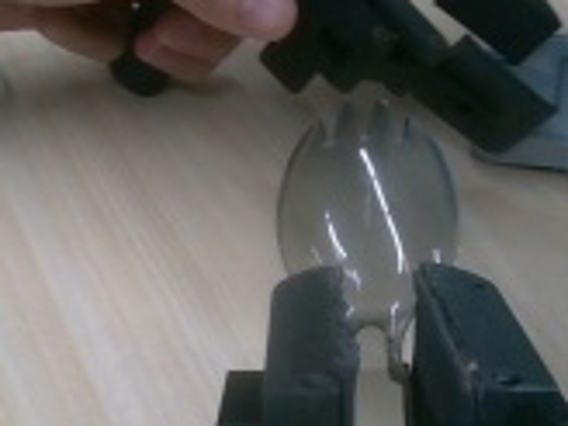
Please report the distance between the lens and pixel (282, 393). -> Roughly 76mm
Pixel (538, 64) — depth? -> Roughly 274mm
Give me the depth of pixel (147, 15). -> Roughly 257mm
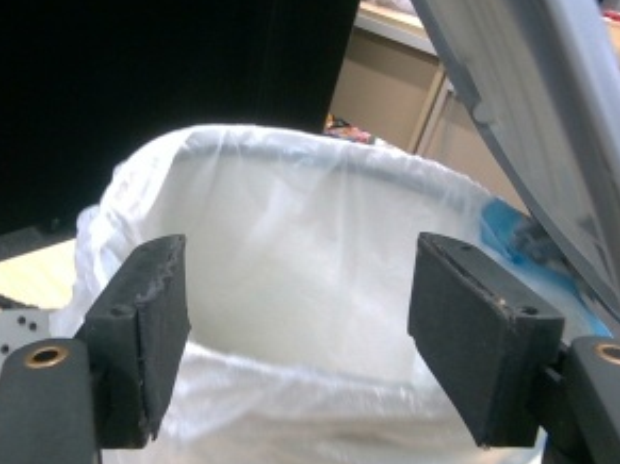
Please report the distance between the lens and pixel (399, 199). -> Roughly 304mm
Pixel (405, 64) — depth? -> Roughly 1693mm
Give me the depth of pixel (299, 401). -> Roughly 139mm
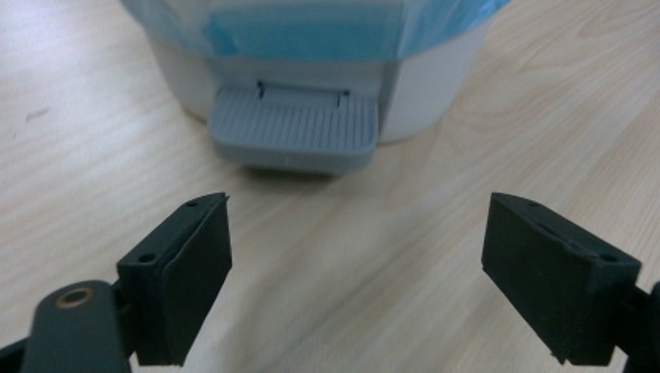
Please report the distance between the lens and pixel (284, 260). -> Roughly 134mm
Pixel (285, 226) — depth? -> Roughly 143mm
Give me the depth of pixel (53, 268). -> Roughly 124mm
